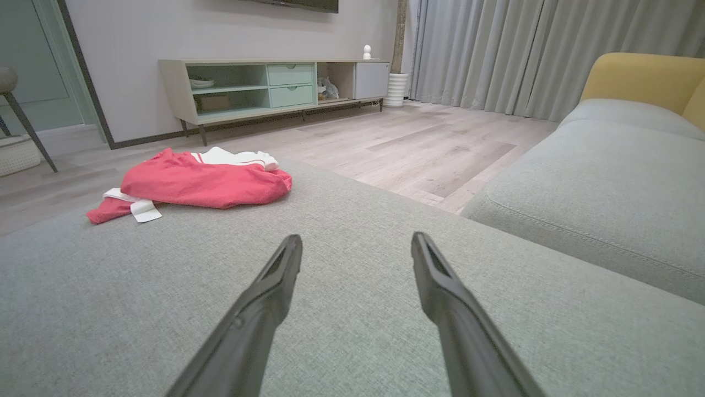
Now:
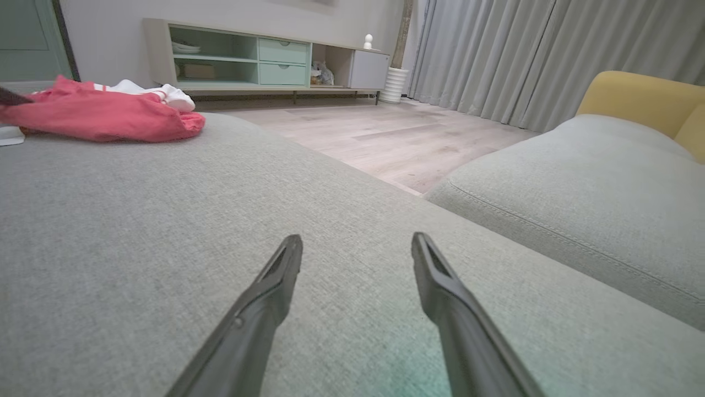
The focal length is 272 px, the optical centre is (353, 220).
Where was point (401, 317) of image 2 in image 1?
[520, 327]
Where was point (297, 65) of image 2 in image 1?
[304, 85]
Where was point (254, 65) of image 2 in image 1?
[265, 90]
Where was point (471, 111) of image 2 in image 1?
[474, 106]
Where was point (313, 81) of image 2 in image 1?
[319, 98]
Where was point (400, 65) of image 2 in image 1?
[399, 70]
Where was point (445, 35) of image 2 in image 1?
[440, 35]
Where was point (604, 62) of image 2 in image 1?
[603, 42]
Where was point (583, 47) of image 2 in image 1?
[579, 32]
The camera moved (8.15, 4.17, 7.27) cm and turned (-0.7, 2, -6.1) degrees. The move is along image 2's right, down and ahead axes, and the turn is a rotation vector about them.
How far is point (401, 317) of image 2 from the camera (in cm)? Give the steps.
Same point in image 1: (520, 327)
Lens distortion: small
Without the rotation = (520, 327) rotated by (0.7, -2, 6.1) degrees = (495, 337)
Shift in x = 495 - 401 = 94 px
Pixels from centre = 495 - 353 = 142 px
Depth = (focal length * move right - pixels from centre * move ahead) / shift = (272 * 8.15 - 142 * 7.27) / 94 = (2216.8 - 1032.34) / 94 = 1184.46 / 94 = 12.6 cm
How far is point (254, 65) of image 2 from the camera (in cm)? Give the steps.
Same point in image 1: (265, 90)
Lens distortion: small
Without the rotation = (265, 90) rotated by (0.7, -2, 6.1) degrees = (269, 75)
Shift in x = 269 - 254 = 15 px
Pixels from centre = 269 - 353 = -84 px
Depth = (focal length * move right - pixels from centre * move ahead) / shift = (272 * 8.15 - (-84) * 7.27) / 15 = (2216.8 - (-610.68)) / 15 = 2827.48 / 15 = 188.5 cm
